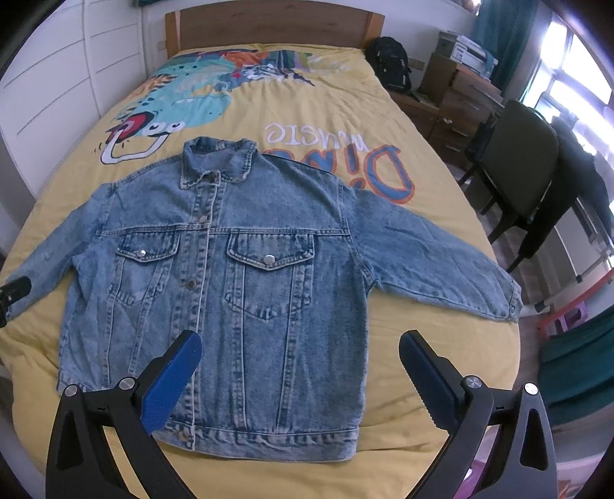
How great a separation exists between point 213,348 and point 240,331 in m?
0.044

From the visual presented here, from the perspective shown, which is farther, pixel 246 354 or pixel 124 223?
pixel 124 223

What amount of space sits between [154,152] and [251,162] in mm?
288

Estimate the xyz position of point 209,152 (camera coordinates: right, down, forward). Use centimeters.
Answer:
(-21.2, -24.9, 47.0)

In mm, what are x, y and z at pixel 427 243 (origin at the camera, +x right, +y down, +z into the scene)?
(234, -35, 399)

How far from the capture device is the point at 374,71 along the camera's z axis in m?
1.138

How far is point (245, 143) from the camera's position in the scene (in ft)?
1.479

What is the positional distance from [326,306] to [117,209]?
45.4 centimetres

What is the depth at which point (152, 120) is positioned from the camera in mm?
579

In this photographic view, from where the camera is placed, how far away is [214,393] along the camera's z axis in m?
0.255

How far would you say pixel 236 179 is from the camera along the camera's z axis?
432 millimetres

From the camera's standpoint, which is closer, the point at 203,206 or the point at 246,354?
the point at 246,354

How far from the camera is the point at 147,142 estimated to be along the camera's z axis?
505 mm

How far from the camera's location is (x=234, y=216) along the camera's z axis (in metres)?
0.386

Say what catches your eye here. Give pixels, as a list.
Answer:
- black backpack [391,65]
- wooden headboard [268,26]
- dark chair [517,165]

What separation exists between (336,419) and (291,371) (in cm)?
8.7

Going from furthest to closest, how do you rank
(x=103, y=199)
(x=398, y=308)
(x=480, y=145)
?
1. (x=480, y=145)
2. (x=103, y=199)
3. (x=398, y=308)

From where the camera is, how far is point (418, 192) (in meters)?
0.490
